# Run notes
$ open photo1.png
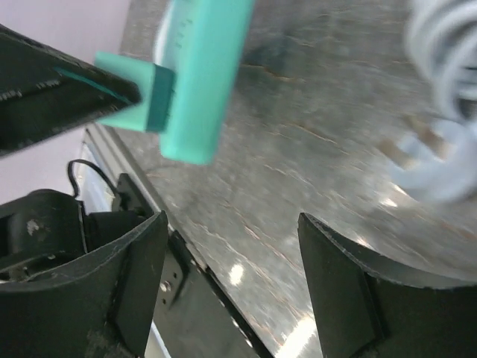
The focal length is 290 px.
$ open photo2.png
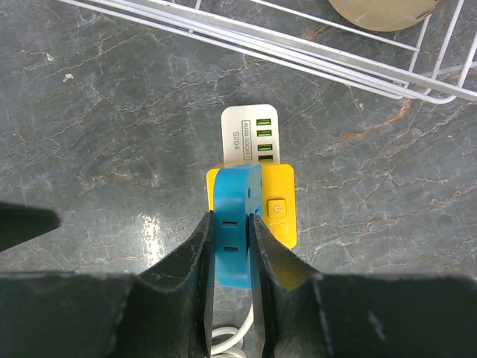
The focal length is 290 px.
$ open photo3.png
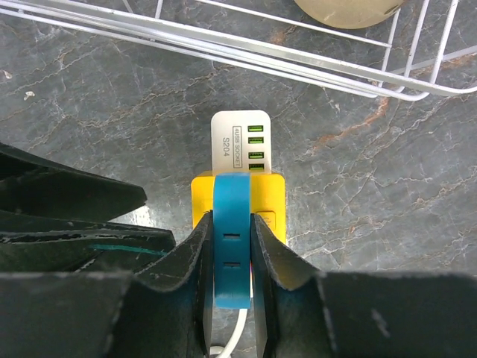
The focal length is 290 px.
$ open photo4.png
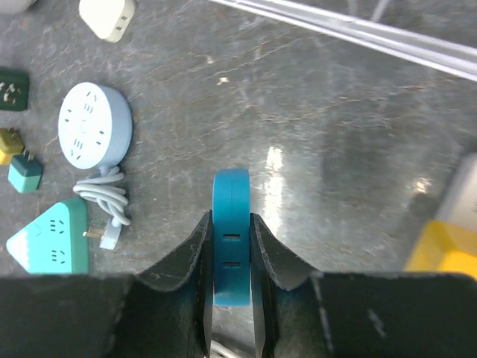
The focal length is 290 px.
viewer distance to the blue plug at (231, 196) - 12.7 cm.
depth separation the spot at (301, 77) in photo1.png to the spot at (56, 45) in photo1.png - 26.1 cm.
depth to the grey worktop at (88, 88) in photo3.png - 26.4 cm.
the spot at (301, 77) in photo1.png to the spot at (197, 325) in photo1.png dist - 24.5 cm.
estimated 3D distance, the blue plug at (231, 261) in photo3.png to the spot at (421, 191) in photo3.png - 22.3 cm.
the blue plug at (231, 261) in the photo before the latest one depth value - 13.5 cm.
